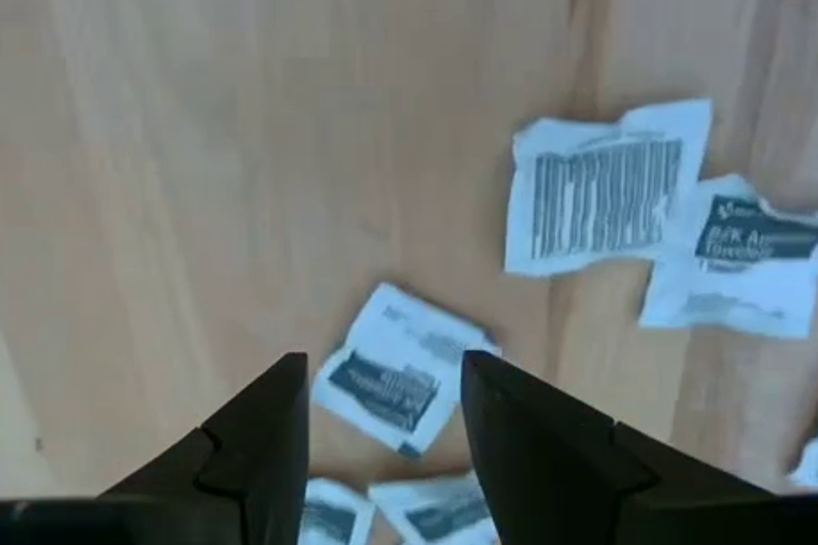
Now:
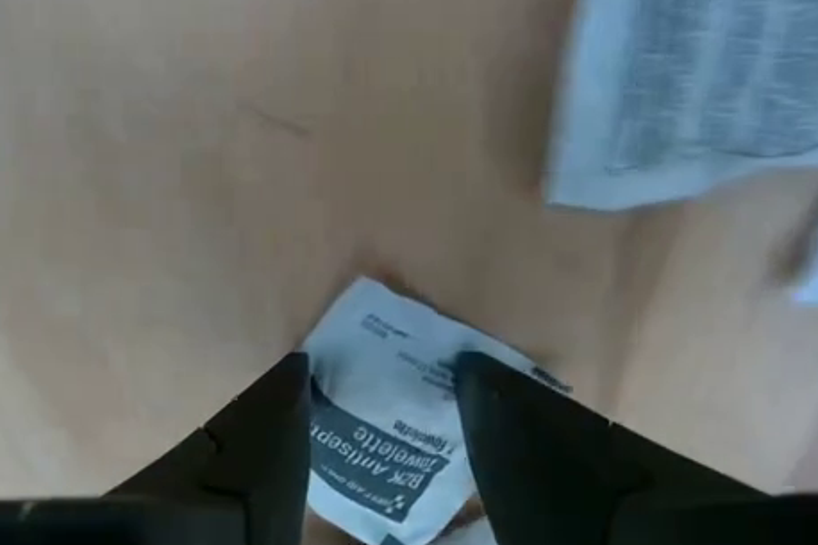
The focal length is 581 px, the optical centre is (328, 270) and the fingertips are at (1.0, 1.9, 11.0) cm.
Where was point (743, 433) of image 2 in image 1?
[640, 395]
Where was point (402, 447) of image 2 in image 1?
[410, 383]
